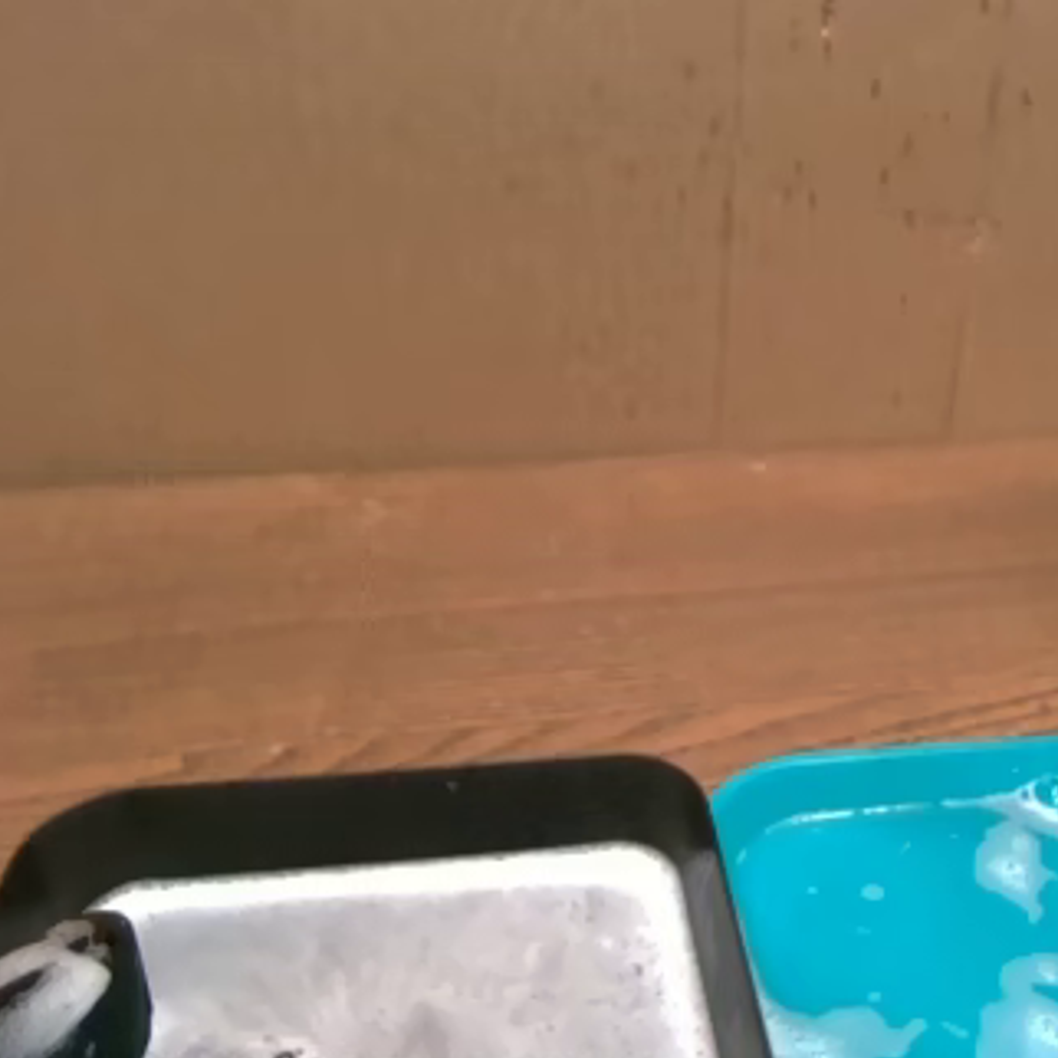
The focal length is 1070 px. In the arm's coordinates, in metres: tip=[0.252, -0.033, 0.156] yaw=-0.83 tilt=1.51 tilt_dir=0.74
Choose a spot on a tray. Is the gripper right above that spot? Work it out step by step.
Tray: at (984, 885)
Where the gripper would land: below the image
Gap right in the image: about 0.104 m
Gap up in the image: about 0.176 m
Image right, in the arm's axes = (cos(yaw), sin(yaw)) = (cos(-0.83), sin(-0.83)) = (0.675, -0.738)
Image up, in the arm's axes = (-sin(yaw), cos(yaw)) = (0.738, 0.675)
Move = gap right * image right + gap up * image up = 0.104 * (0.675, -0.738) + 0.176 * (0.738, 0.675) = (0.200, 0.042) m
Target = tip + move = (0.252, -0.033) + (0.200, 0.042) = (0.452, 0.009) m
Length of the move = sqrt(0.200^2 + 0.042^2) = 0.204 m
Lined up (within 0.02 m)? 0.204 >= 0.02, so no
